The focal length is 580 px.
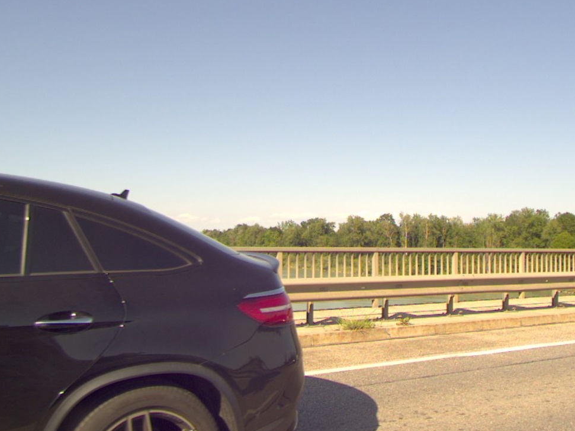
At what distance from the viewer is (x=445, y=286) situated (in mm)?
8881

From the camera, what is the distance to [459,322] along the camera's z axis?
28.5 ft

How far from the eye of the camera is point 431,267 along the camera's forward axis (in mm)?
10737

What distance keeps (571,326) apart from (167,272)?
798cm

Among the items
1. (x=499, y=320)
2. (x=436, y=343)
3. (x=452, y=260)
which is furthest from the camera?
(x=452, y=260)

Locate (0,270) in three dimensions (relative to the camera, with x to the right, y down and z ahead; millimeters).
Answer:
(-1357, 251, 2755)

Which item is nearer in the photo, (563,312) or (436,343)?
(436,343)

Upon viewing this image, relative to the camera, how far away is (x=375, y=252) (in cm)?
988

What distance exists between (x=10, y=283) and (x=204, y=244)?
91cm

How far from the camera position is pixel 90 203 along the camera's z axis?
9.03ft

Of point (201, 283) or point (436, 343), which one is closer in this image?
point (201, 283)

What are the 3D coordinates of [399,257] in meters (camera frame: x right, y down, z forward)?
(2.00, 0.73, 10.37)

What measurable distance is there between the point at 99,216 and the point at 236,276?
75cm

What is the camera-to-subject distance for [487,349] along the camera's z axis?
7.22 metres

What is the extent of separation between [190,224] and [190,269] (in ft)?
0.81

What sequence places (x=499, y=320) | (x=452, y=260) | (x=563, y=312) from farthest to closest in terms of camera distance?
(x=452, y=260), (x=563, y=312), (x=499, y=320)

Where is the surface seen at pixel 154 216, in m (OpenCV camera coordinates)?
(-0.64, 0.01, 2.83)

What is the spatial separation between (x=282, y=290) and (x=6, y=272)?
4.38ft

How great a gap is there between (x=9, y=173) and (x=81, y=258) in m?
0.62

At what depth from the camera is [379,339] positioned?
760 cm

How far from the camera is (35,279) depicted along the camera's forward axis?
252 centimetres

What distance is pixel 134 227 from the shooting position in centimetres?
275

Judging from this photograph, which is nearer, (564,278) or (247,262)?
(247,262)
